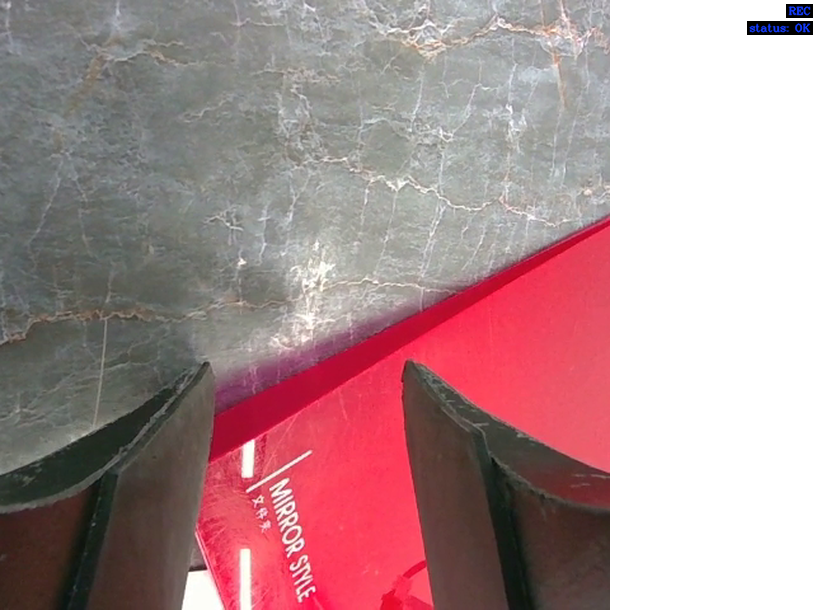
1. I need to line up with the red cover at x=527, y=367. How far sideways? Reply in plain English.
Close to 9.3 centimeters right.
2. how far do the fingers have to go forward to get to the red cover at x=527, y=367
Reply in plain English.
4.7 centimeters forward.
